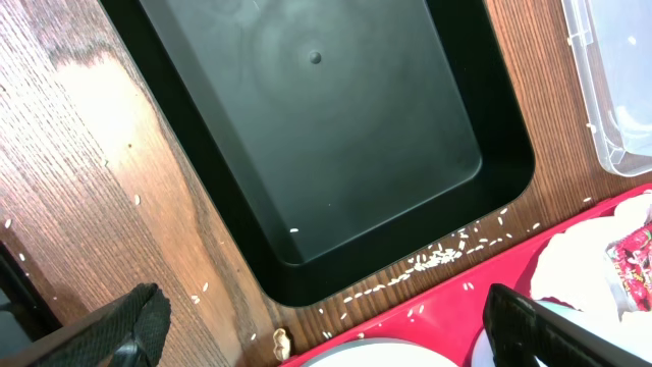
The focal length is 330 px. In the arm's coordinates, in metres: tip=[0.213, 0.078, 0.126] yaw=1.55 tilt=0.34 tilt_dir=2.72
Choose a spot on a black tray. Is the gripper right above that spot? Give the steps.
Black tray: at (338, 103)
Going straight down, the gripper lands at: (297, 205)
Gap right in the picture ≈ 0.027 m
Gap up in the picture ≈ 0.069 m
Picture right, in the arm's axes = (cos(yaw), sin(yaw)) = (cos(1.55), sin(1.55)) = (0.021, 1.000)
Picture up, in the arm's axes = (-sin(yaw), cos(yaw)) = (-1.000, 0.021)
Move = gap right · picture right + gap up · picture up = 0.027 · (0.021, 1.000) + 0.069 · (-1.000, 0.021) = (-0.068, 0.028) m
Target = tip + move = (0.213, 0.078) + (-0.068, 0.028) = (0.145, 0.106) m
Distance to move = √((-0.068)² + 0.028²) = 0.074 m
Lined up (within 0.02 m)? 0.074 ≥ 0.02, so no
